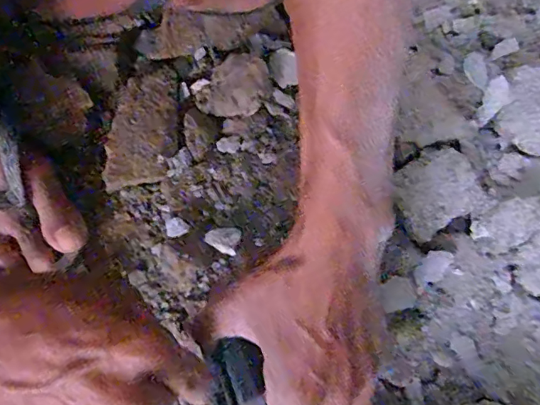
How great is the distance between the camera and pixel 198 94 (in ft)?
1.437

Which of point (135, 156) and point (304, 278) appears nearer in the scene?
point (304, 278)

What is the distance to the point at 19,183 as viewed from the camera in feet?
1.247

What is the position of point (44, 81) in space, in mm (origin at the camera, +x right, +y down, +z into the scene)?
(-203, -109, 436)

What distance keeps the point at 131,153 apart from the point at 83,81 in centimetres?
9.5

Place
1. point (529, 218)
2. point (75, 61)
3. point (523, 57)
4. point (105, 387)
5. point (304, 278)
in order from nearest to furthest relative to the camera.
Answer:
point (105, 387)
point (304, 278)
point (529, 218)
point (523, 57)
point (75, 61)

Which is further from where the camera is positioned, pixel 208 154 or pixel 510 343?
pixel 208 154

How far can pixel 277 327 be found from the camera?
10.13 inches

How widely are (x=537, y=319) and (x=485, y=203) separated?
3.49 inches

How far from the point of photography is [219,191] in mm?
409

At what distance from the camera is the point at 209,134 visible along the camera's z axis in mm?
432

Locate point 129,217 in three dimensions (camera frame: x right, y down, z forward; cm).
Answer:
(-11.7, 1.2, 40.3)

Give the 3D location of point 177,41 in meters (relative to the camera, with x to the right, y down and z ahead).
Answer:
(-0.089, -0.154, 0.464)

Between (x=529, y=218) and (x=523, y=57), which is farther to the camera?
(x=523, y=57)

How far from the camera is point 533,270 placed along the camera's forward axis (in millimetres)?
342

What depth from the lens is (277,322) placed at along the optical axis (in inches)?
10.15

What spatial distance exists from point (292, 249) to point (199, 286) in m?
0.130

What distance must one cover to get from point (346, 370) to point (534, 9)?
370mm

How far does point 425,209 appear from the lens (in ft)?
1.127

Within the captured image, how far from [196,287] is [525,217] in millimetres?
237

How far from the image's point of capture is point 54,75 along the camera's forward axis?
441 mm

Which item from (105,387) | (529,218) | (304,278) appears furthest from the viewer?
(529,218)

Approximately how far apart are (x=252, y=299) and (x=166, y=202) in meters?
0.168
